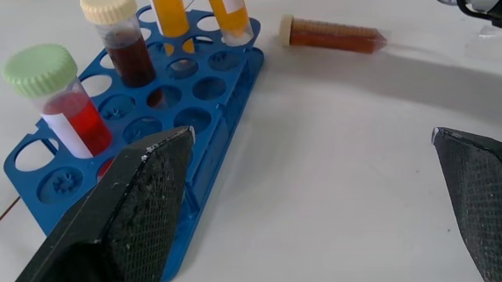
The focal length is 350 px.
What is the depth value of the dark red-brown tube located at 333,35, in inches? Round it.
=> 14 inches
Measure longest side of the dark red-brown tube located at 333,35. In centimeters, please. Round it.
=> 11 centimeters
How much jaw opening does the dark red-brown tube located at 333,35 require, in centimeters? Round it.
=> 3 centimeters
